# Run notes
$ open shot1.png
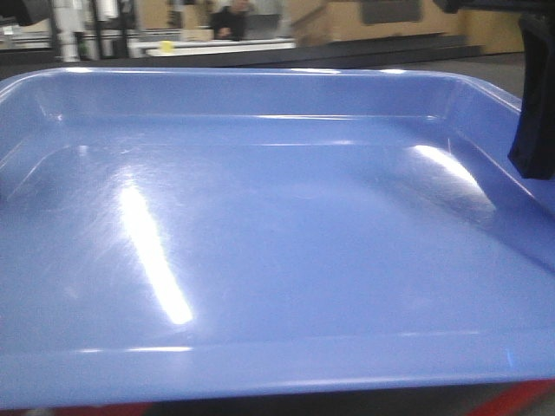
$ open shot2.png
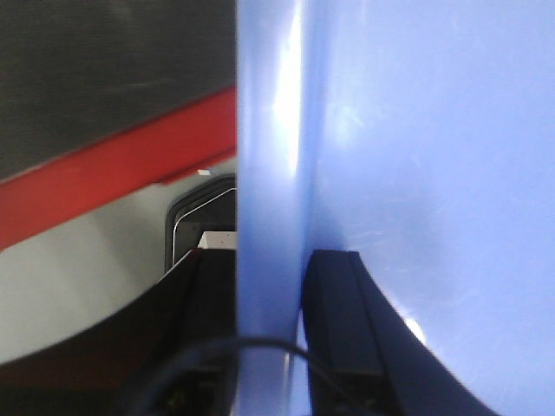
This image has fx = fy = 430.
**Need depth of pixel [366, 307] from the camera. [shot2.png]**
9.0 cm

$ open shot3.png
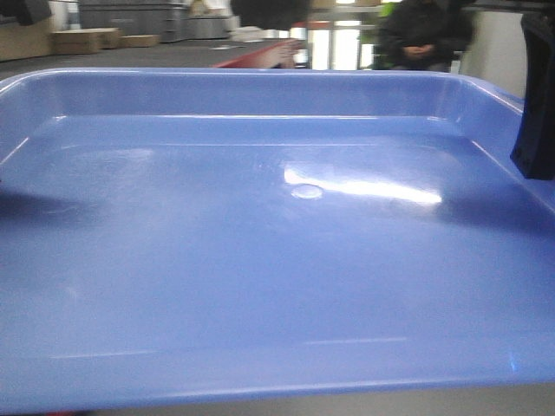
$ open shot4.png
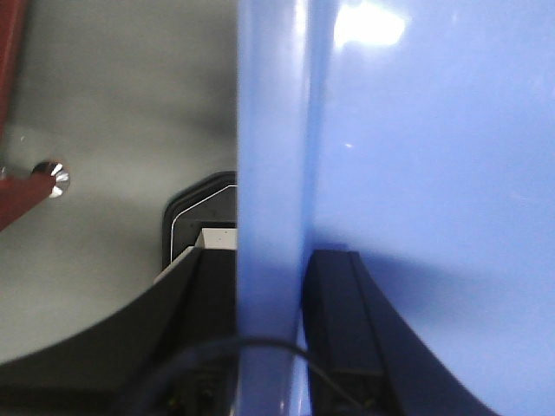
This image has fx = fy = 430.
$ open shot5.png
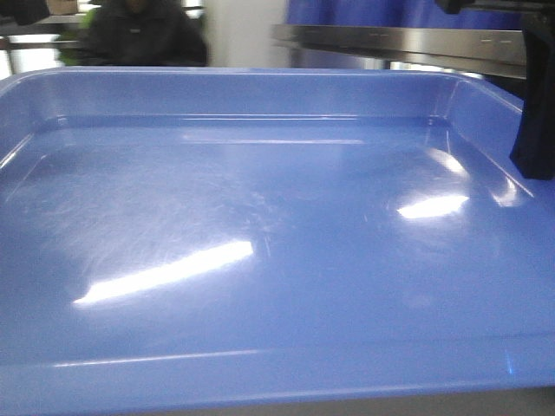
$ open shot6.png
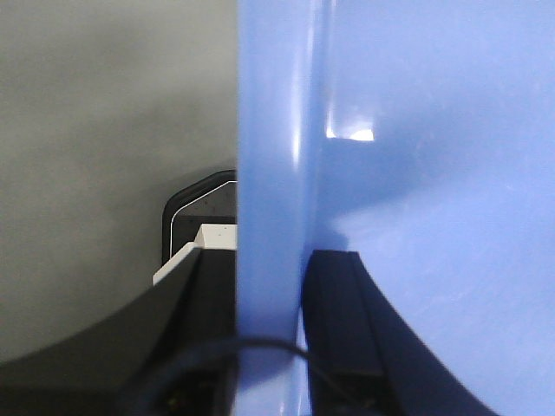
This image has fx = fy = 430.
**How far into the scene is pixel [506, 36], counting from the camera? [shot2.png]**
11.6 cm

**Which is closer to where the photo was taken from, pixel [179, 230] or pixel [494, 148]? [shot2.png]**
Pixel [494, 148]

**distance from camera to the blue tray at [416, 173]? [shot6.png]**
12.9 cm

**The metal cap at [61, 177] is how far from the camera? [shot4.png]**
106.6 cm

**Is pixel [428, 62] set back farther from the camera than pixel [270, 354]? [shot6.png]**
Yep

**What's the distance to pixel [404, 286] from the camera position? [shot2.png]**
13.6 cm

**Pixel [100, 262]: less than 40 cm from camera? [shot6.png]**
Nope

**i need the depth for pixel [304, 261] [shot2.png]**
11.0 cm

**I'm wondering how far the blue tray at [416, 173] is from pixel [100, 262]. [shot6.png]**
98.3 cm

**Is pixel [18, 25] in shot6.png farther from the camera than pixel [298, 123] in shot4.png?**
Yep

